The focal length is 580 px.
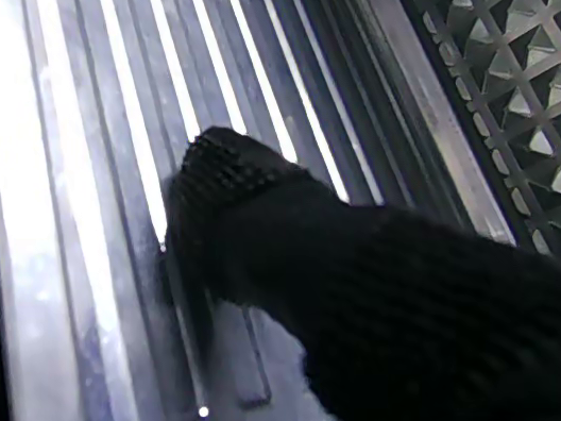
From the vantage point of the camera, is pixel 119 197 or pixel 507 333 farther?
pixel 119 197

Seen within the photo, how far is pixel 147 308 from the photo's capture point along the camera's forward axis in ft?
0.33

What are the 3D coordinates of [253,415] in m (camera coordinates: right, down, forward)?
(-0.005, 0.037, 0.107)

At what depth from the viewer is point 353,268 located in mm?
76

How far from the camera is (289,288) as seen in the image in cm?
8.3

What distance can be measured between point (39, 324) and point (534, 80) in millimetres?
268

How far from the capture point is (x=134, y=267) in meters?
0.10

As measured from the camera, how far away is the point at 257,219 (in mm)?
90

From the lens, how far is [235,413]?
104mm

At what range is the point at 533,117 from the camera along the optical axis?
11.38 inches

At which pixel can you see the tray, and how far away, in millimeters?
(90, 114), 106 millimeters

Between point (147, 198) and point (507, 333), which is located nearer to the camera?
point (507, 333)

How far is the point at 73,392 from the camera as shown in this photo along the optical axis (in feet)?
0.27

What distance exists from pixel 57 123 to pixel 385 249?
0.198 feet

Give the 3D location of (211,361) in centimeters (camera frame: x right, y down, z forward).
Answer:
(-1.3, 2.7, 10.5)

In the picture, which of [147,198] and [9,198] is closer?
[9,198]

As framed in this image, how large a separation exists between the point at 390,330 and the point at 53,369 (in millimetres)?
46
